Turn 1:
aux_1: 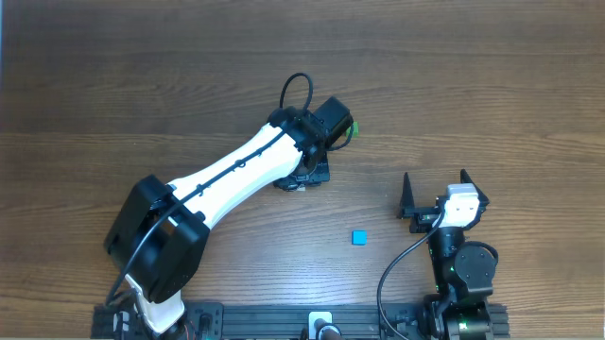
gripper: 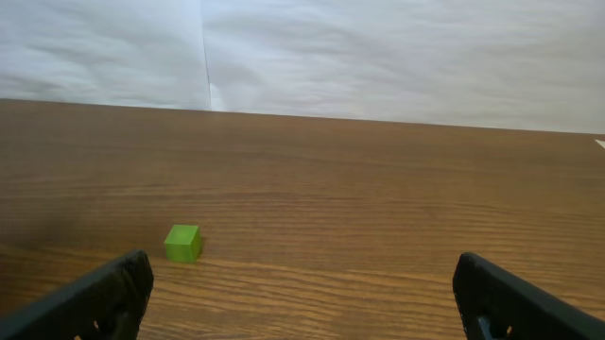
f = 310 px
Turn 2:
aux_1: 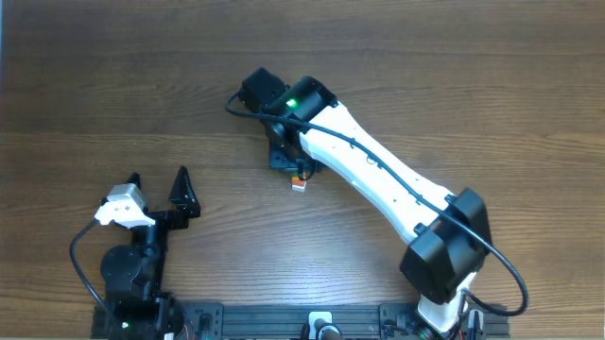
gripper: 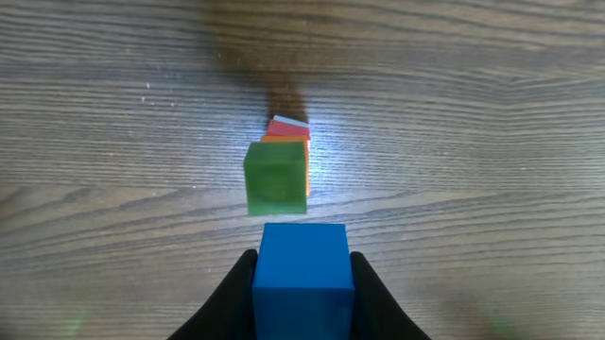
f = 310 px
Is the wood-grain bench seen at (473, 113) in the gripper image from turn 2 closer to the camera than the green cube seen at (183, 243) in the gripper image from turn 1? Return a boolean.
true
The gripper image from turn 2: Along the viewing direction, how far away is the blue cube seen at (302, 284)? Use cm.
8.0
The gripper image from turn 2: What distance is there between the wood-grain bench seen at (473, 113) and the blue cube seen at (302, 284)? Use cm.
20.6
